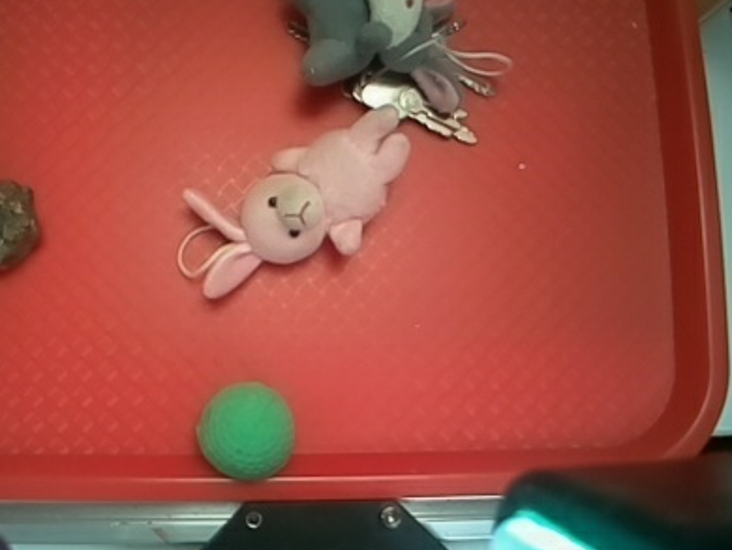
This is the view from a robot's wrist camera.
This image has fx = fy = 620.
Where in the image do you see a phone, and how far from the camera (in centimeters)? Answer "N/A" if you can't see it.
N/A
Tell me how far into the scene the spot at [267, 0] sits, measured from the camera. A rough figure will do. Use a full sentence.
The range from the camera to the spot at [267, 0] is 31 centimeters.
